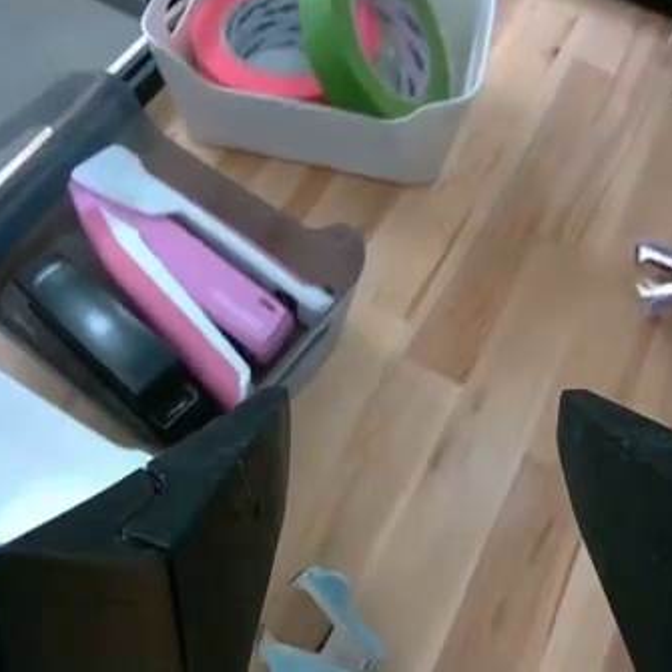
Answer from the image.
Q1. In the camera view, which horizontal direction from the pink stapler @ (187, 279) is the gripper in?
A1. right

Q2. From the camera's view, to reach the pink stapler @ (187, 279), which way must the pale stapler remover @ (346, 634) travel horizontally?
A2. left

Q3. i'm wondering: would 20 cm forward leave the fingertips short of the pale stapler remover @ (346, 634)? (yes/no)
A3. no

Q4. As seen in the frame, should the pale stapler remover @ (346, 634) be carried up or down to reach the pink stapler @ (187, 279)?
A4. up

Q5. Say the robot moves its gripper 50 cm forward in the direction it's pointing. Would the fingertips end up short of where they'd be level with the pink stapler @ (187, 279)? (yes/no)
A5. no

